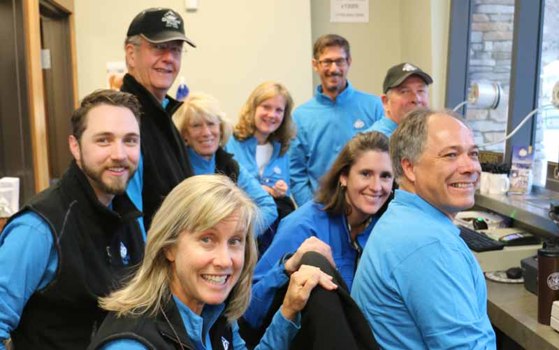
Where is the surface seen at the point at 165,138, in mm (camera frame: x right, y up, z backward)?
(-428, 135, -2059)

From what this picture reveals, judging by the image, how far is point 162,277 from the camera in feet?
3.86

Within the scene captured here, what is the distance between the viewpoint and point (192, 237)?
118 centimetres

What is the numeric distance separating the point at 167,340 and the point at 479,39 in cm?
342

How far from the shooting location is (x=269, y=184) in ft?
10.4

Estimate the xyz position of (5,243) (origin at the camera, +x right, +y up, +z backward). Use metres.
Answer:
(-0.66, -0.17, -1.32)

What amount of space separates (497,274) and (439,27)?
2168mm

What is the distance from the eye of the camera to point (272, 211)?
114 inches

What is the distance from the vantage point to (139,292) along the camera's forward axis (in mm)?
1136

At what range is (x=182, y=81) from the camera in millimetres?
4133

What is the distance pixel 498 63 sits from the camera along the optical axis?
12.2ft

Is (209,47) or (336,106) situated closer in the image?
(336,106)

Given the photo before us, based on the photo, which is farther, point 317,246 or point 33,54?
point 33,54

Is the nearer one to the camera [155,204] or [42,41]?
[155,204]

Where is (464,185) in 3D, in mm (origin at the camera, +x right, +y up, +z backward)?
(519, -30, -1541)

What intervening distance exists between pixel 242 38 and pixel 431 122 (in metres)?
2.84

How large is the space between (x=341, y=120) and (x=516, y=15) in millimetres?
1127

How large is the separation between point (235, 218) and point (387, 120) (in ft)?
5.44

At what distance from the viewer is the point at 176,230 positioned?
1.18 metres

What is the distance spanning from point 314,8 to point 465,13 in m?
1.27

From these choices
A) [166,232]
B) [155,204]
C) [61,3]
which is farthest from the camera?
[61,3]

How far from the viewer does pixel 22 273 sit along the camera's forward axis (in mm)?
1300

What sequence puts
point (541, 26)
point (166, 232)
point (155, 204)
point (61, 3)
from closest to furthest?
point (166, 232)
point (155, 204)
point (541, 26)
point (61, 3)
